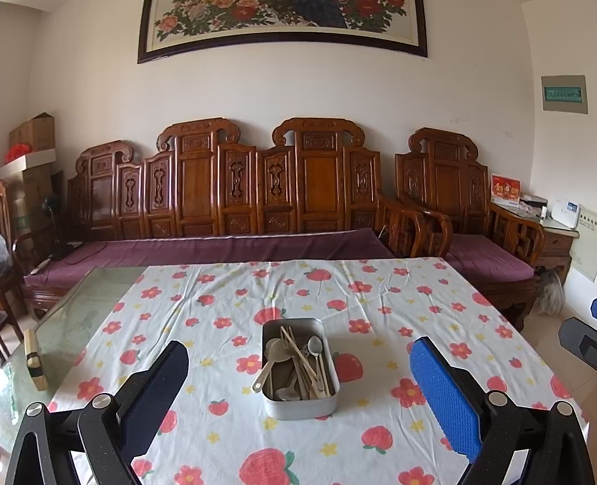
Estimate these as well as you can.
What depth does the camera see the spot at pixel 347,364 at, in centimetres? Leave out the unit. 49.4
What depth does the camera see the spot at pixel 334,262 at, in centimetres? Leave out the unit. 92.7
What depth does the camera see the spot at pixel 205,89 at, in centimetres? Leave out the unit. 140.5
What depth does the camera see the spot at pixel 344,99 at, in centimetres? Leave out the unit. 146.0
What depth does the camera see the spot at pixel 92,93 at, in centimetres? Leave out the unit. 131.5
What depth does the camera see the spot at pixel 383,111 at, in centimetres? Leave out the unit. 148.1
